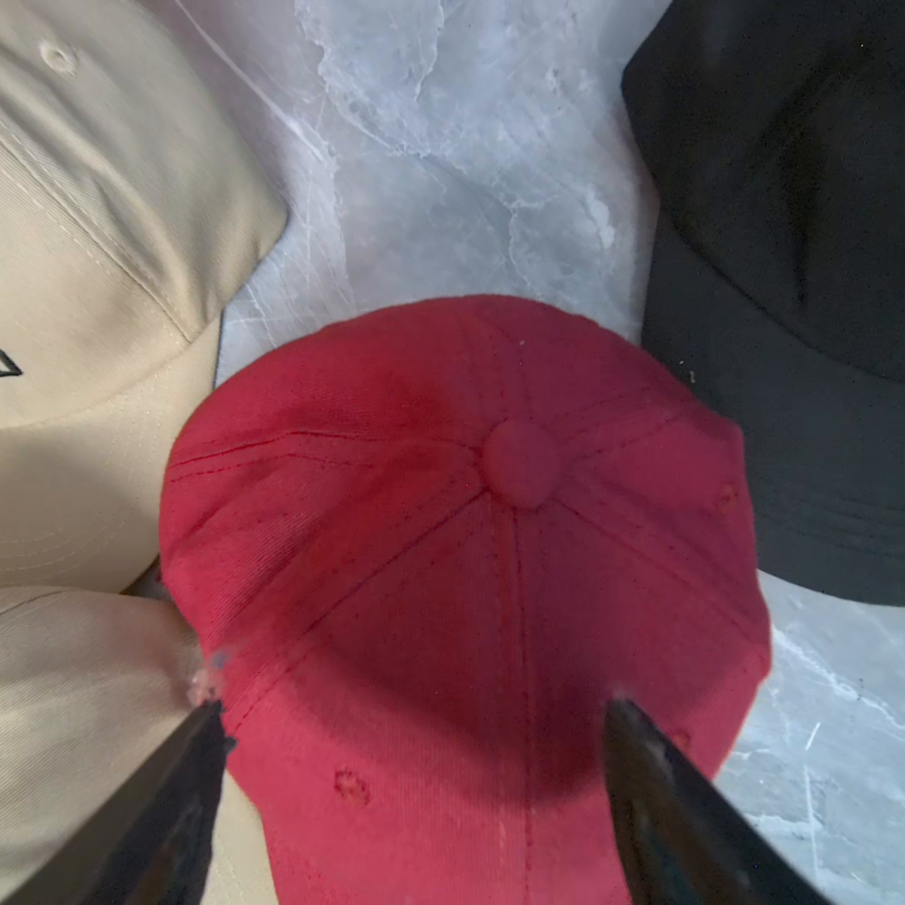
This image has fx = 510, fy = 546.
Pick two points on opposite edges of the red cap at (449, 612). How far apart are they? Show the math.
True size ≈ 13.4 cm
Edges: (206, 650), (755, 565)
Apparent size = √((755 − 206)² + (650 − 565)²) = 556 px
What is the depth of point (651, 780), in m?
0.076
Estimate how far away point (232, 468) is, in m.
0.136
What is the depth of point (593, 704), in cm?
9.8
